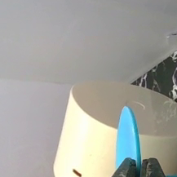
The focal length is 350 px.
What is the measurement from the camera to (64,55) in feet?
2.732

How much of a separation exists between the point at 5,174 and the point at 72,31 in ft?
1.232

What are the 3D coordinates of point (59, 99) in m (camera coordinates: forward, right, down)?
(0.972, -0.073, 0.032)

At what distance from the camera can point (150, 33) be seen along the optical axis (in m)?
0.734

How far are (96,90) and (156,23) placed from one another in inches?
7.03

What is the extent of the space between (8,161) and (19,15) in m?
0.364

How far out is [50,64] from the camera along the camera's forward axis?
87.4cm

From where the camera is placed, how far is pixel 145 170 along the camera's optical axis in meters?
0.125

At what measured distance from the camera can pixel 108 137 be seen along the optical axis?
1.825 ft

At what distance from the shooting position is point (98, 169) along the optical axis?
0.574 metres

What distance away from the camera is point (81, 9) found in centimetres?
66.1

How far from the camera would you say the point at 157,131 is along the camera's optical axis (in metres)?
0.580

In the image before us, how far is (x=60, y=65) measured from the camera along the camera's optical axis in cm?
88.1

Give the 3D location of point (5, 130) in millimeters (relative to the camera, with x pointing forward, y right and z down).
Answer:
(897, -194, 104)

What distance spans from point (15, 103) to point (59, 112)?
0.111 m

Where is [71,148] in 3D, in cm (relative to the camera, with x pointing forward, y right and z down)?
(61.9, -2.7, 10.3)
